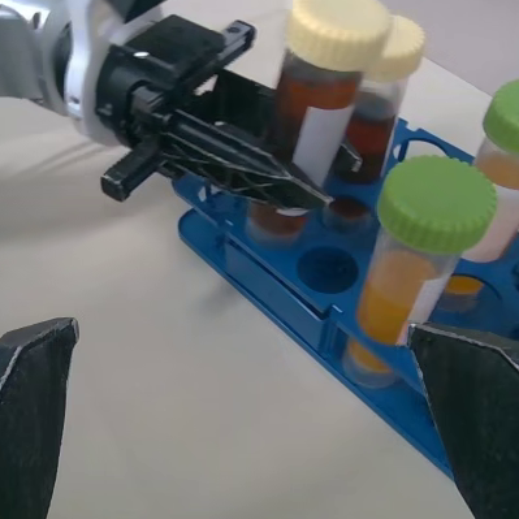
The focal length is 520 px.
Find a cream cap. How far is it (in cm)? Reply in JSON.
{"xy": [337, 25], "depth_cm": 17.7}
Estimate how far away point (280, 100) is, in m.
0.200
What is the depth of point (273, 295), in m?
0.274
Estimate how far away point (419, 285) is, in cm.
18.1
